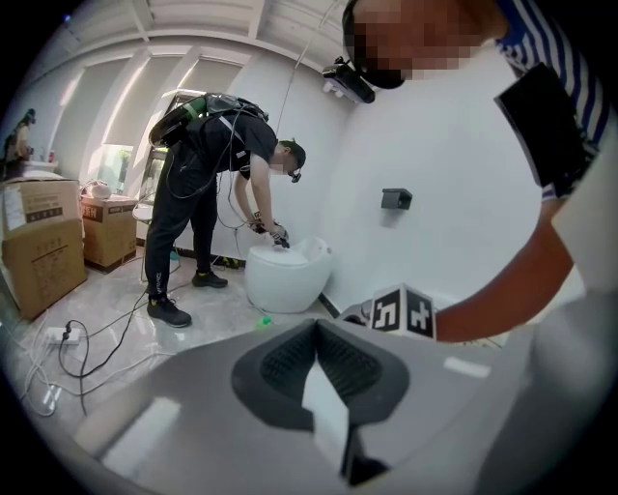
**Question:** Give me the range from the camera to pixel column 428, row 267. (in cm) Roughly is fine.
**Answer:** roughly 68 centimetres

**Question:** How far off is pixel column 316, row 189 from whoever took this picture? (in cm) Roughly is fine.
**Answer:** roughly 174 centimetres

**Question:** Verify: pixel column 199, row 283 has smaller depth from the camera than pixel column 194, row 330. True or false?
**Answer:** false

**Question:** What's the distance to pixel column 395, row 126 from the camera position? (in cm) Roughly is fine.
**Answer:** roughly 96 centimetres

